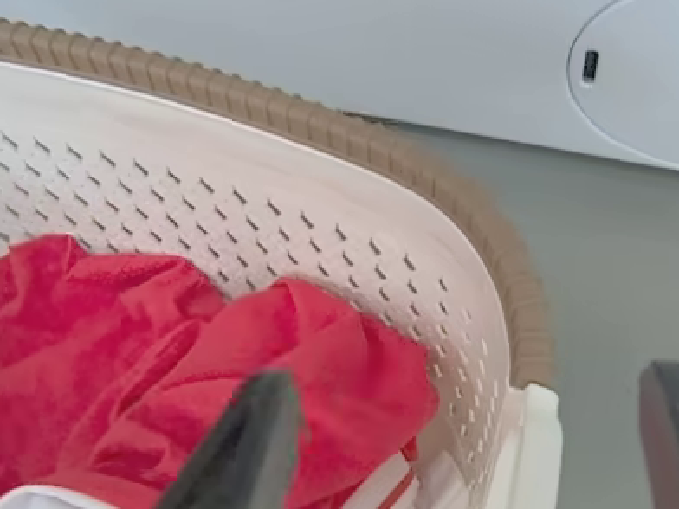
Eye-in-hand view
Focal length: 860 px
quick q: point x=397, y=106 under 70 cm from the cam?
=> Yep.
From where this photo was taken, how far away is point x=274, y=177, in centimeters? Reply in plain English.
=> Point x=274, y=177 lies at roughly 26.7 cm from the camera.
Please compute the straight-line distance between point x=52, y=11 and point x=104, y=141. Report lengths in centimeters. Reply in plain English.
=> Going straight from point x=52, y=11 to point x=104, y=141 covers 12.6 cm.
